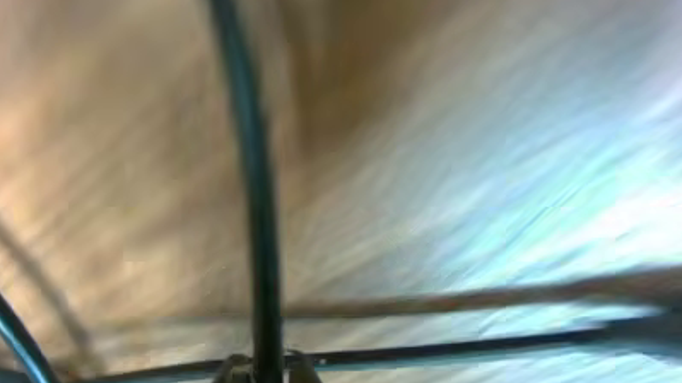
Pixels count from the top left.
distance from camera to the spot at pixel [269, 23]? Reply in plain English.
That's 98 mm.
How far from the spot at pixel [552, 301] is the spot at pixel [537, 77]? Reply in plain English.
47 mm
camera to the spot at pixel [537, 77] longer than camera to the spot at pixel [559, 318]?
nope
Quick one: depth of the spot at pixel [552, 301]? Reply in plain English.
About 118 mm from the camera.
What is the distance between the camera and the spot at pixel [233, 84]? Reply in plain English.
Approximately 104 mm.
What is the depth value of the spot at pixel [26, 79]? Reply in plain English.
About 108 mm from the camera.
What is the depth value of the spot at pixel [334, 147]? Reply in plain English.
Roughly 108 mm from the viewpoint.
Using depth, how far is the spot at pixel [334, 147] from the spot at pixel [559, 318]? Reply in plain English.
Approximately 59 mm.
